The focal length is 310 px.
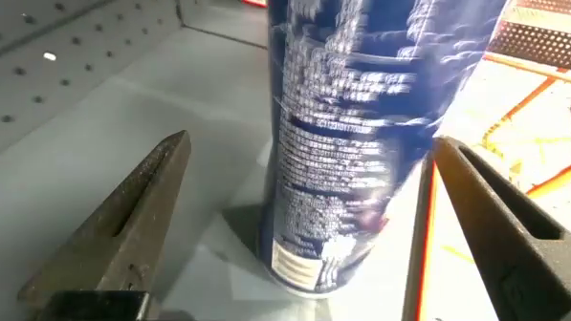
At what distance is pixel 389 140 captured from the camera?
0.280ft

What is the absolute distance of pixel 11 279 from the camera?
16.6cm

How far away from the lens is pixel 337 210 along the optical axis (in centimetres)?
10.8

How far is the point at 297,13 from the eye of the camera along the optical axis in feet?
0.223

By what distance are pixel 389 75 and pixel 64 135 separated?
253 mm

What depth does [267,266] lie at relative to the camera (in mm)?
172

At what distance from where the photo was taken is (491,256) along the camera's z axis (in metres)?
0.091

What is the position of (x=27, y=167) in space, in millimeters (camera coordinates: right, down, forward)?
(-175, 5, 214)

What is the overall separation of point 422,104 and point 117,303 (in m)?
0.080

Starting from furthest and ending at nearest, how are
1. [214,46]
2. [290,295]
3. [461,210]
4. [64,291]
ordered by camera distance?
[214,46] → [290,295] → [461,210] → [64,291]

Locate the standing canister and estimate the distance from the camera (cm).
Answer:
(354, 128), 8.2 cm

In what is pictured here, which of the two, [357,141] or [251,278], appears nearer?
[357,141]

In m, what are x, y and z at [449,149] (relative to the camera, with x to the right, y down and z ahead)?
(0.059, -0.004, 0.113)

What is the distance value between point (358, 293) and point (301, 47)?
144mm

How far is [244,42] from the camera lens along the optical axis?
331 mm

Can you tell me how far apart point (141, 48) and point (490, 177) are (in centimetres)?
31.7

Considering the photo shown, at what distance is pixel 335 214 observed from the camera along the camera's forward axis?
0.361 feet

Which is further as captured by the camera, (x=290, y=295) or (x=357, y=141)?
(x=290, y=295)

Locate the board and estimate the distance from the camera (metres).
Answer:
(105, 128), 0.245 metres
